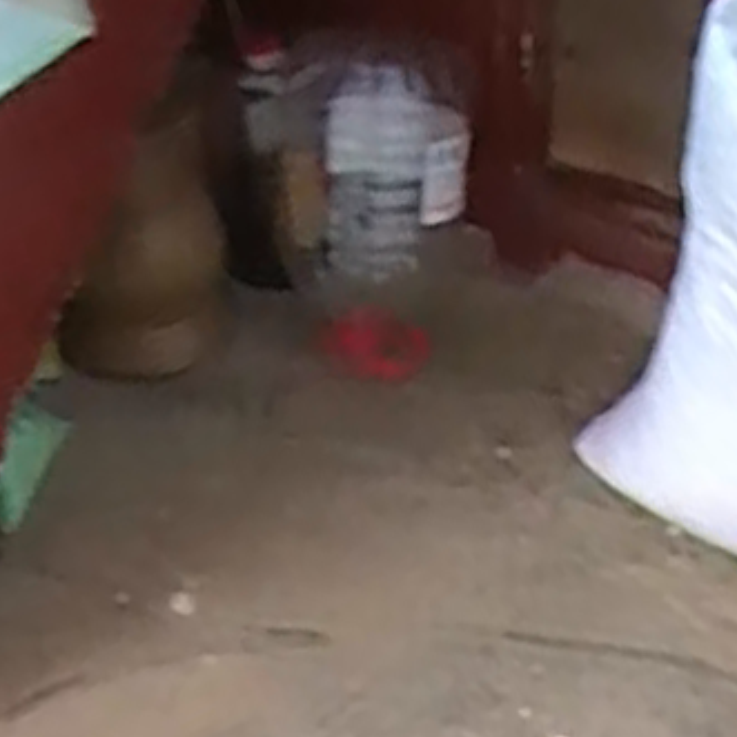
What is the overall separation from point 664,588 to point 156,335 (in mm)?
689

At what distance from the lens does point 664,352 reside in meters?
1.572

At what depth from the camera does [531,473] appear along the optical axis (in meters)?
1.782

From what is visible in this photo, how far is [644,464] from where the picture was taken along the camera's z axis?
5.353 ft

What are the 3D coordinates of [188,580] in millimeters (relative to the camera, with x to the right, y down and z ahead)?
(-195, 229, 1673)

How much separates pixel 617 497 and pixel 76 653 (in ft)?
2.003

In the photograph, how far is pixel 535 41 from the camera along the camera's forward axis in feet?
5.737

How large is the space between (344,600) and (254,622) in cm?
9.8

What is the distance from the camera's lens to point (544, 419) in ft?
5.959

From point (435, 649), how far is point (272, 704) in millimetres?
178

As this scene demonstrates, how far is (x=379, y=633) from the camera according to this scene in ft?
5.342

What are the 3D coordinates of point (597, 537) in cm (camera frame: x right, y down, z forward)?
(25.1, 18.5, 169.6)

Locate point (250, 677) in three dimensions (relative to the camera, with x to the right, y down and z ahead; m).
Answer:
(-0.121, 0.318, 1.591)

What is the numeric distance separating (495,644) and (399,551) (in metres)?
0.173

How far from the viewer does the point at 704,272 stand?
145.8cm

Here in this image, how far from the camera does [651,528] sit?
1.690 meters

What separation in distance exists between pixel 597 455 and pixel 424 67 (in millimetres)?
475

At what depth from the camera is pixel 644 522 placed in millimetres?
1705
